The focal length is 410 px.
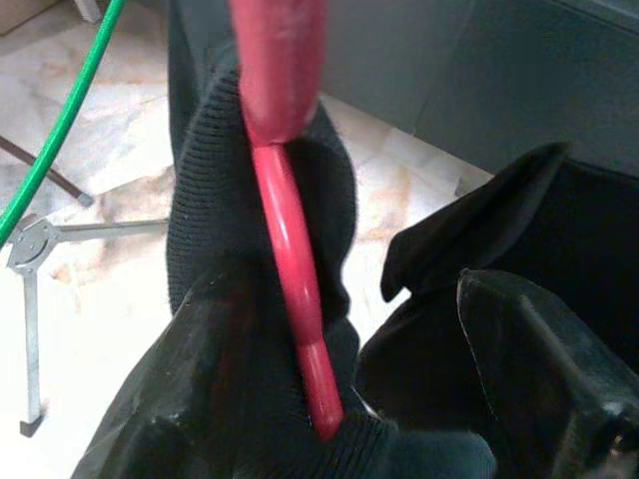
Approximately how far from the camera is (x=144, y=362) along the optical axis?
65 millimetres

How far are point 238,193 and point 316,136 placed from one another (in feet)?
0.072

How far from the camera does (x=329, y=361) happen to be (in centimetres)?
9.7

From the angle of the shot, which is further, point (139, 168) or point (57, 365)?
point (139, 168)

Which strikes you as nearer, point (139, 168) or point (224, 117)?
point (224, 117)

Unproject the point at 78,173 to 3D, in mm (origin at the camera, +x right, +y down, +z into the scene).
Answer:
(-575, -150, 935)

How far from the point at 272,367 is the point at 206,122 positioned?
55 mm

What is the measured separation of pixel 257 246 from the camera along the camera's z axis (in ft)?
0.317

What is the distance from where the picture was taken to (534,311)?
74 mm

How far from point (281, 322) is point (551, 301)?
0.057 metres

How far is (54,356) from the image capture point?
0.752m

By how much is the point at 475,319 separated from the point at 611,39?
1.985 ft

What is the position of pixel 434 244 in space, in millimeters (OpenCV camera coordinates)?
(80, 5, 299)

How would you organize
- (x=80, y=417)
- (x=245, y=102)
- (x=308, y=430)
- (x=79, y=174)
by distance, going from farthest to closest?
(x=79, y=174) > (x=80, y=417) > (x=308, y=430) > (x=245, y=102)

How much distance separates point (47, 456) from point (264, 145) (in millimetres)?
853

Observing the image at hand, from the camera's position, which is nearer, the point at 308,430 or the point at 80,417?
the point at 308,430

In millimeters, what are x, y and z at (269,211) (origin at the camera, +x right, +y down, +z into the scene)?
(-12, -6, 83)

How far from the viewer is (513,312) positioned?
0.078 m

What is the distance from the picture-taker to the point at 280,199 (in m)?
0.082

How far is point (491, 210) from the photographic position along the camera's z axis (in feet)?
0.811

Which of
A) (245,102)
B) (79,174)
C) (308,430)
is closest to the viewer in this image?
(245,102)

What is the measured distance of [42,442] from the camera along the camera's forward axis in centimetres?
69.1

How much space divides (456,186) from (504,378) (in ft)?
3.459
